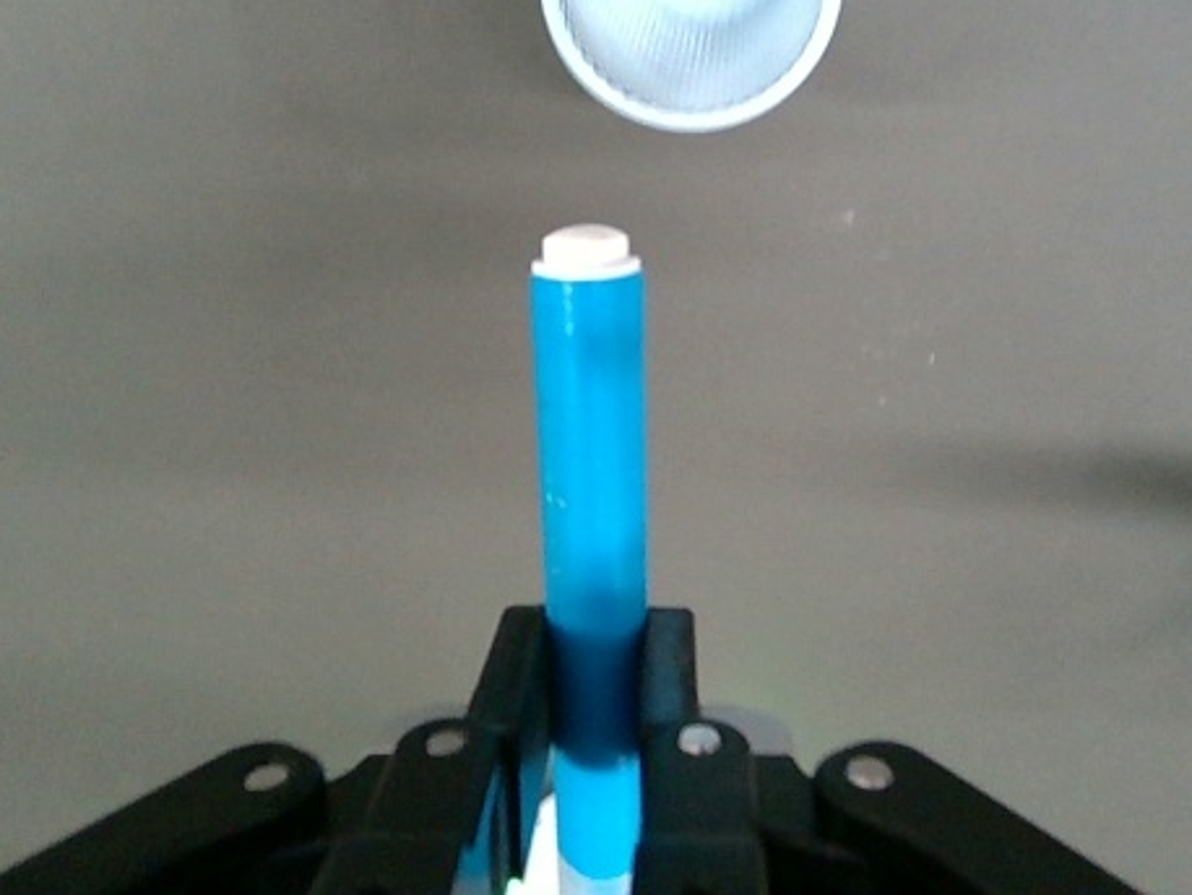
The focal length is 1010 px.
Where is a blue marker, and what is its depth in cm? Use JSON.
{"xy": [586, 282], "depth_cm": 13.4}
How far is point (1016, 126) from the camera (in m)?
0.414
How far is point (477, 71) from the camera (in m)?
0.421
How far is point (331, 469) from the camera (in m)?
0.553
